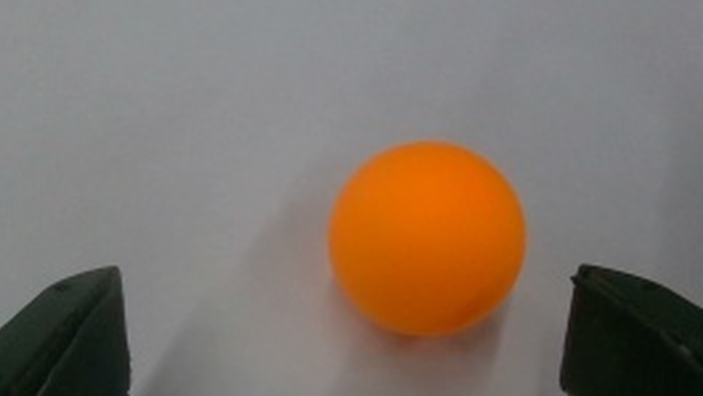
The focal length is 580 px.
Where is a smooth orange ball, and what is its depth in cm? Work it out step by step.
Pixel: (428, 216)
Edges: (330, 237), (523, 237)
Apparent size = 523 − 330 = 193 px
Real size ≈ 3.7 cm
Distance = focal length × real size ÷ apparent size = 580 × 3.7 ÷ 193 = 11.1 cm
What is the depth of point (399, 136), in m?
0.171
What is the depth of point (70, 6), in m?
0.189
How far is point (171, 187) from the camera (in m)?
0.150
